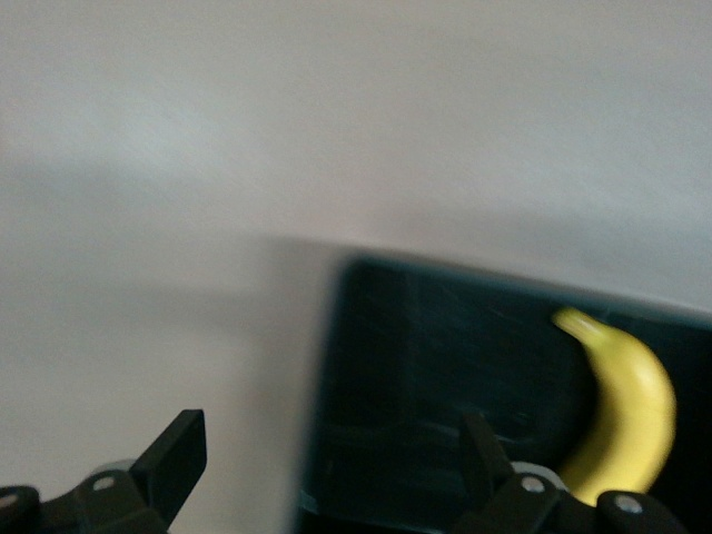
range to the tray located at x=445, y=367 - 32 centimeters.
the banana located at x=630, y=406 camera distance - 29 centimeters.
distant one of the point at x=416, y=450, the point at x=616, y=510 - The point at x=416, y=450.
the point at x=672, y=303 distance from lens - 31 centimeters.
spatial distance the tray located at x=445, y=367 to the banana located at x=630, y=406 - 13 centimeters.
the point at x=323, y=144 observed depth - 29 centimeters.
